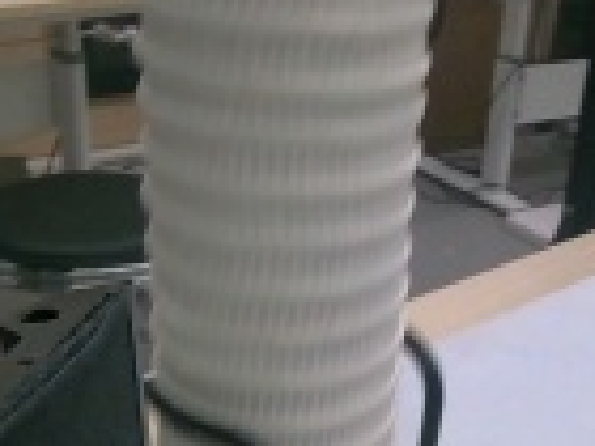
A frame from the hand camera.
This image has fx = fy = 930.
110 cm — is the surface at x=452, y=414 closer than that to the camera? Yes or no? yes
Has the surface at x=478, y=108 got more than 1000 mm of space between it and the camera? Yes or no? yes
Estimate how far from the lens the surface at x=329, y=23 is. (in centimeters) 21.8 cm
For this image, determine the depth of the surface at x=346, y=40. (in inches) 8.7 in
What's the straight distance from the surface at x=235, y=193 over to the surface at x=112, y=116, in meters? 2.599 m
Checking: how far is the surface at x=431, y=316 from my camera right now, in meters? 0.607 m
